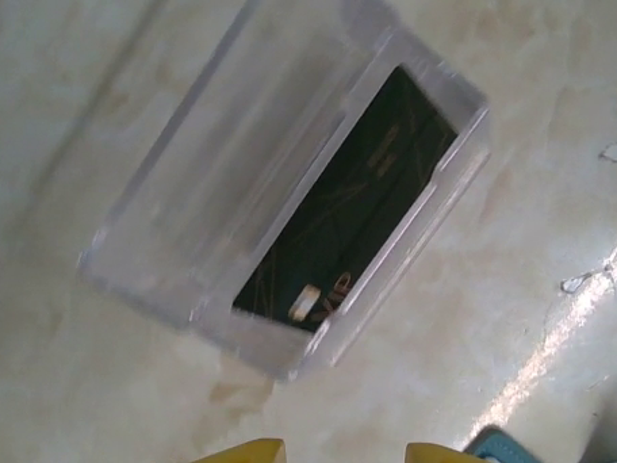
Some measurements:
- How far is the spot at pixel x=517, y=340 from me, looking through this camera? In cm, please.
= 20.1
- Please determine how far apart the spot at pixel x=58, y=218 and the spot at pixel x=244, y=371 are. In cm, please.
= 9.0
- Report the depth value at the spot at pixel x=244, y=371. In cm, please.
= 20.7
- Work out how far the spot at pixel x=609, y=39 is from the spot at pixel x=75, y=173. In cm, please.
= 20.1
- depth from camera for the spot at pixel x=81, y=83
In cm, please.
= 20.1
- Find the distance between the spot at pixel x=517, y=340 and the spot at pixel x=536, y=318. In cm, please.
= 1.1
